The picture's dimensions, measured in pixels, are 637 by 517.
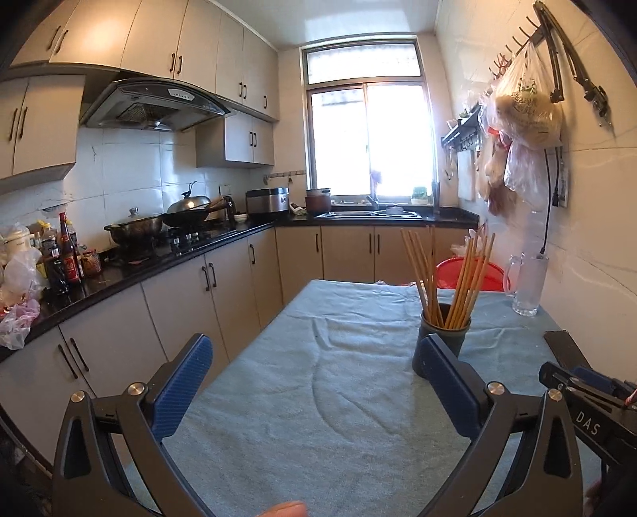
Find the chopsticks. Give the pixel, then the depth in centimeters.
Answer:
[464, 290], 33.6 centimeters

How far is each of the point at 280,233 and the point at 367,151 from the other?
3.568 feet

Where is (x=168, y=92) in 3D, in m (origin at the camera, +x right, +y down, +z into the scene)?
(-0.704, -0.817, 0.782)

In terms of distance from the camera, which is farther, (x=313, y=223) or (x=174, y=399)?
(x=313, y=223)

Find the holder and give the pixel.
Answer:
(444, 332)

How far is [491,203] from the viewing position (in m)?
0.946

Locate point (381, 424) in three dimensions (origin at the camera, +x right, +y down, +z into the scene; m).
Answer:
(0.083, 0.207, 0.260)

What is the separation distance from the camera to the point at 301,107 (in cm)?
194.6

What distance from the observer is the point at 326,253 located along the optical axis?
1.717 meters

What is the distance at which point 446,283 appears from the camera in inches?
39.30

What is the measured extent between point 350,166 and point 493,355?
2055 millimetres

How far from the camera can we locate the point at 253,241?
4.971ft

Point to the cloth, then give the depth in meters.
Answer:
(319, 378), 0.356 meters

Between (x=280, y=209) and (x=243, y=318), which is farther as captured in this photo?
(x=280, y=209)

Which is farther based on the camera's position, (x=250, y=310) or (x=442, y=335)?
(x=250, y=310)

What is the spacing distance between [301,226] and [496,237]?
1.258 meters

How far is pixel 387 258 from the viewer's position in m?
1.588

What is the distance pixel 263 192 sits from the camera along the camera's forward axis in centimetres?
170.4

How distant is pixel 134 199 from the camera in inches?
44.47

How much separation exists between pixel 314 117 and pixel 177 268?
6.259 feet
